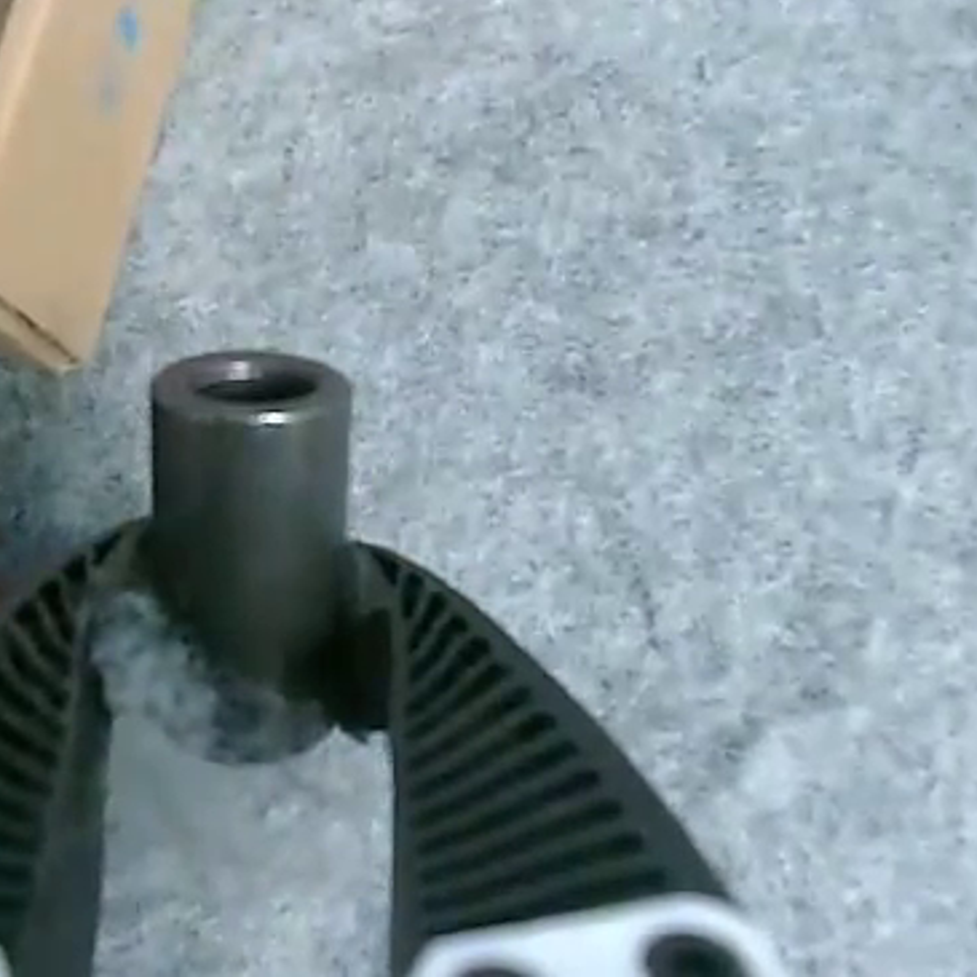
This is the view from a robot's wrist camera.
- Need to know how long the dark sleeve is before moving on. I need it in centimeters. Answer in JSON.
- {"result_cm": 3.1}
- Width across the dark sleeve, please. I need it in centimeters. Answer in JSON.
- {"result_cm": 1.8}
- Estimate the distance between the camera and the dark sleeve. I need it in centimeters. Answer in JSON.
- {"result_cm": 10.5}
